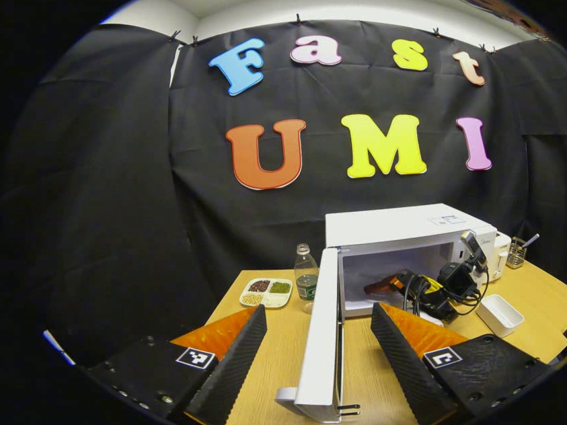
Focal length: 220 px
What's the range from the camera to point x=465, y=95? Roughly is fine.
Approximately 23 inches.
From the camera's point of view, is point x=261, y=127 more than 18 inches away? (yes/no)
Yes.
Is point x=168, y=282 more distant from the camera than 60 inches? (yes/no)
No.
